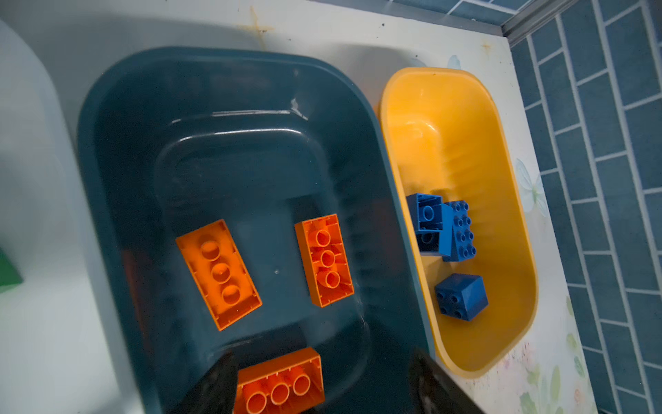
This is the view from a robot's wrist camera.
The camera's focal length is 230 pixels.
The sideways direction that takes the gripper toward the blue block at column 460, row 291 is right.
The gripper lines up with the studded blue brick at column 463, row 250 by moving to the right.
